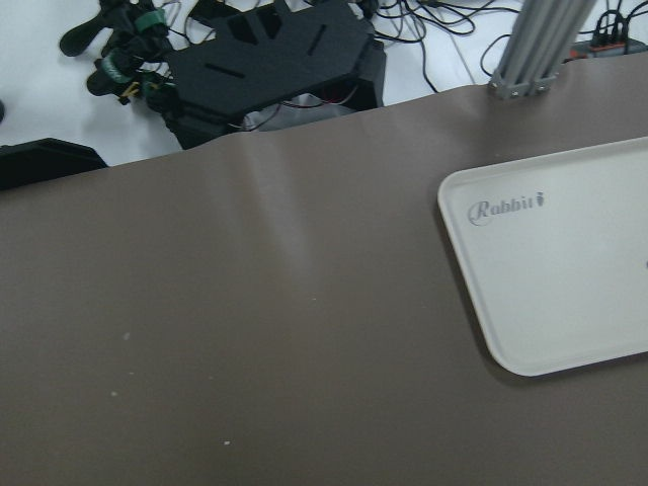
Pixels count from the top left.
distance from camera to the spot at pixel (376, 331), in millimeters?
464 millimeters
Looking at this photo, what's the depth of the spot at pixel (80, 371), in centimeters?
45.6 centimeters
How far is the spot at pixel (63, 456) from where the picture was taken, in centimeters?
42.8 centimeters
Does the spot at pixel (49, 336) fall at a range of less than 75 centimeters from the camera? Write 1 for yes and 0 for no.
1
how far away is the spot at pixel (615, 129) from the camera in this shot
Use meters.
0.546 meters
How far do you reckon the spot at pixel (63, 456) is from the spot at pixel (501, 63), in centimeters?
60.1 centimeters
